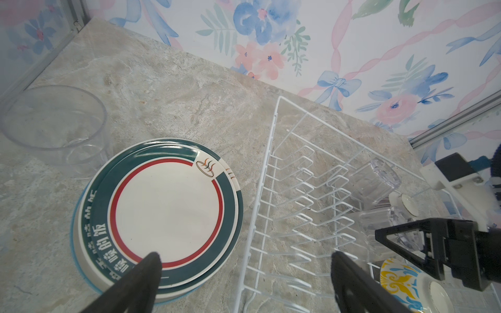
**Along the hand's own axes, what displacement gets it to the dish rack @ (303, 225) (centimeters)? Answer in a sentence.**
Using the gripper's own axes, the move from the fingertips to the dish rack @ (303, 225) is 11.7 cm right, 17.6 cm down and 19.5 cm forward.

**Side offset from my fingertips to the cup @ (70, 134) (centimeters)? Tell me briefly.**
26.3 cm left to line up with the cup @ (70, 134).

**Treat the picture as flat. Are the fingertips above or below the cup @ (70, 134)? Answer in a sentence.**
In the picture, the fingertips are below the cup @ (70, 134).

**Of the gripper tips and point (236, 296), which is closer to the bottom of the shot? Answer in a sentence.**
Point (236, 296) is nearer the bottom of the shot than the gripper tips.

